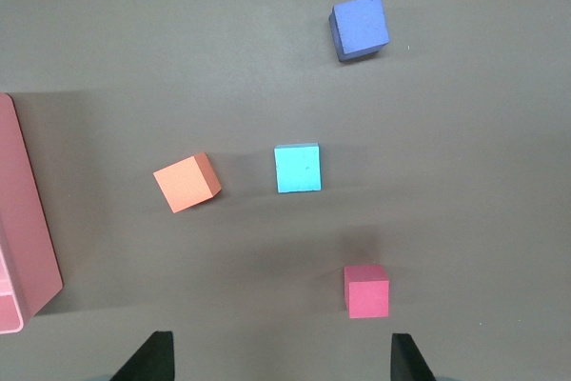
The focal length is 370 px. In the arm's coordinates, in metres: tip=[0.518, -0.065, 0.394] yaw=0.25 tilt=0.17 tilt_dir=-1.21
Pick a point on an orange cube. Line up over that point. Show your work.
Orange cube: pixel (188, 181)
Going straight down, the gripper lands at: (294, 183)
Error right in the picture: about -0.139 m
Error up in the picture: about 0.008 m
Picture right, in the arm's axes = (cos(yaw), sin(yaw)) = (cos(0.25), sin(0.25)) = (0.969, 0.247)
Picture up, in the arm's axes = (-sin(yaw), cos(yaw)) = (-0.247, 0.969)
Move = error right * picture right + error up * picture up = -0.139 * (0.969, 0.247) + 0.008 * (-0.247, 0.969) = (-0.137, -0.027) m
New position = tip + move = (0.518, -0.065) + (-0.137, -0.027) = (0.381, -0.092) m
Length of the move = sqrt((-0.137)^2 + (-0.027)^2) = 0.140 m
Lined up already (within 0.02 m)? 0.140 >= 0.02, so no
